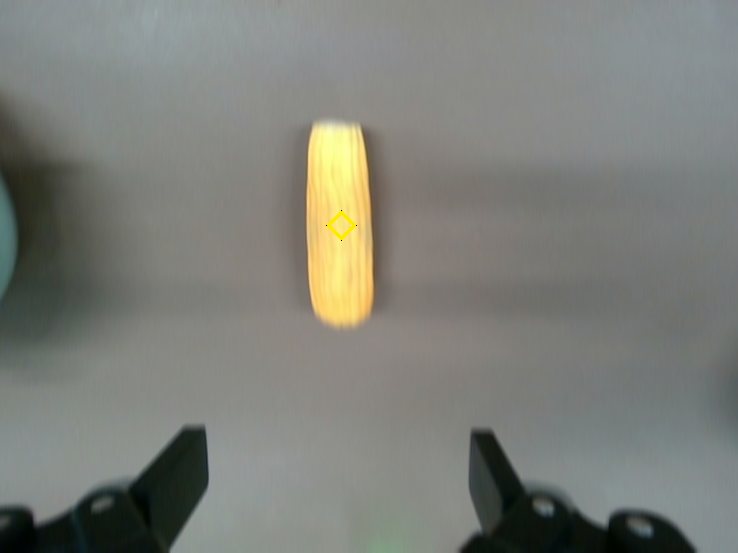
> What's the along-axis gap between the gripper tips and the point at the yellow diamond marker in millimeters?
169 mm
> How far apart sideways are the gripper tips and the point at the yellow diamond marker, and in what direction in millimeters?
9 mm to the left
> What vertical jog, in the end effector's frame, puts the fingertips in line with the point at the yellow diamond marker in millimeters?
79 mm up
